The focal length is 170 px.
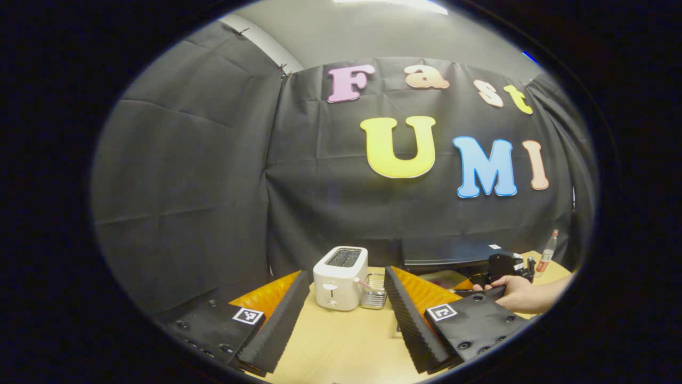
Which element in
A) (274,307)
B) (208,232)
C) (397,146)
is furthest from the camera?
(397,146)

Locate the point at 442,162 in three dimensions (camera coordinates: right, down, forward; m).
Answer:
(0.418, -0.151, 0.602)

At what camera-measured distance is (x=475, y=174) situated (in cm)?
55.7

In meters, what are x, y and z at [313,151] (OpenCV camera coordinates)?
(-0.131, -0.235, 0.780)

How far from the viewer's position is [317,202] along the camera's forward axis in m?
0.751

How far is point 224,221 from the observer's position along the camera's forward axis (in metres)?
0.575

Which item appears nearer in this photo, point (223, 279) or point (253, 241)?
point (223, 279)

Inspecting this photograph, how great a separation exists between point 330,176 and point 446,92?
80.8 centimetres

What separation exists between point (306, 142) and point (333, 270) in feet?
2.197

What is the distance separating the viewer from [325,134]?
78.6cm

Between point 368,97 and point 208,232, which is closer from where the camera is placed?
point 208,232

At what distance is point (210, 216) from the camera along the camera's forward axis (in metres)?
0.521

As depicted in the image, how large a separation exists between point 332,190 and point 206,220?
54.9cm

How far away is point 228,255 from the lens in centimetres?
56.2

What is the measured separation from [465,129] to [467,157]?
159 millimetres

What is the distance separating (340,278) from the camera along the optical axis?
0.381 m

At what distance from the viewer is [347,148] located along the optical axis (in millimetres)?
736

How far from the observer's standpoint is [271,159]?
83.5 centimetres

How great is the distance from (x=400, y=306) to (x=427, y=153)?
68.0 centimetres

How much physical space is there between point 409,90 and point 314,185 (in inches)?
29.72

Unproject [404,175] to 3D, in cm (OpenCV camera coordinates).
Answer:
(25.2, -8.8, 64.3)

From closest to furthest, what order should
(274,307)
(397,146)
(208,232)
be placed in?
(274,307) → (208,232) → (397,146)
